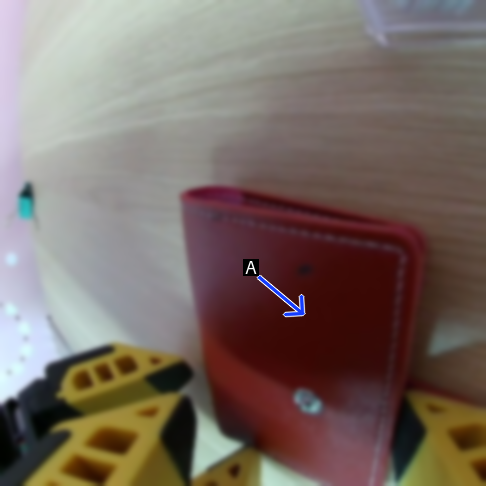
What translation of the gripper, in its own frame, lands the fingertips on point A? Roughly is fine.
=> Right by 1 mm, up by 27 mm, forward by 10 mm
